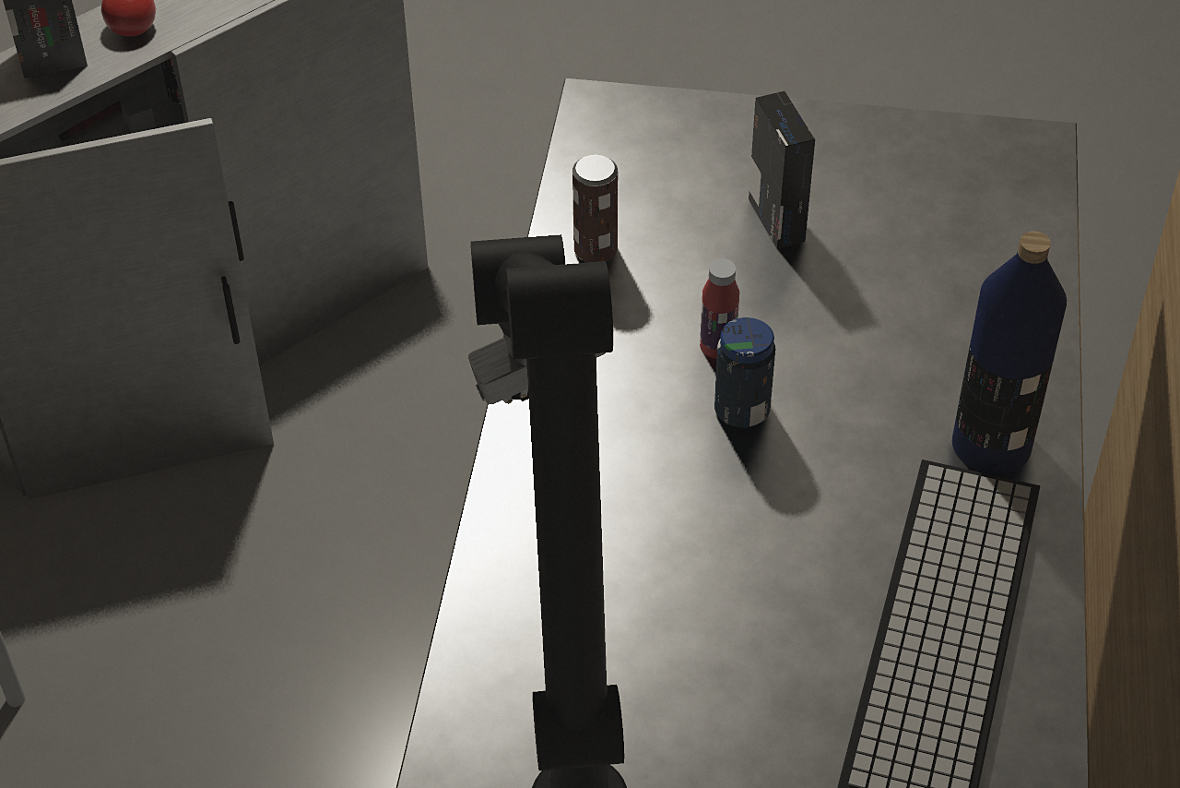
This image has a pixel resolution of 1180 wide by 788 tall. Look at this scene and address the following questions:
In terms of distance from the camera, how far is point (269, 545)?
3.366 meters

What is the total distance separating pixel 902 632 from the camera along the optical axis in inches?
82.11

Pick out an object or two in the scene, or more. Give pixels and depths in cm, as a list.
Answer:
- can [595,208]: 239.2 cm
- box [781,169]: 238.9 cm

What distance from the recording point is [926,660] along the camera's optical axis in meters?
2.059

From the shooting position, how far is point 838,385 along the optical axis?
91.74 inches

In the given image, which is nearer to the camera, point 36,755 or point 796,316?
point 796,316

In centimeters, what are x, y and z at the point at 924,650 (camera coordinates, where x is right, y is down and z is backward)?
(33.8, 25.9, -206.7)

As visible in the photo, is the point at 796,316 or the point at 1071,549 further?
the point at 796,316

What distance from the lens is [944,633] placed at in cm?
208.4

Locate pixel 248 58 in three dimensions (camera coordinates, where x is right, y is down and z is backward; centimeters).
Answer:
(-53.1, -52.1, -317.9)

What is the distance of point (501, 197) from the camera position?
3921 mm

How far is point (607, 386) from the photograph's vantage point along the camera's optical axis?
7.650 ft

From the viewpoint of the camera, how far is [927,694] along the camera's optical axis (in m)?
2.033

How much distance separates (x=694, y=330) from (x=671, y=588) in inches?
14.67

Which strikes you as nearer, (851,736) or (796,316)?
(851,736)

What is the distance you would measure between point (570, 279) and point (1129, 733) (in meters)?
1.373

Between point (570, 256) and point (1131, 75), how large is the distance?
207.3cm

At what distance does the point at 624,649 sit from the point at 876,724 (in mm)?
267
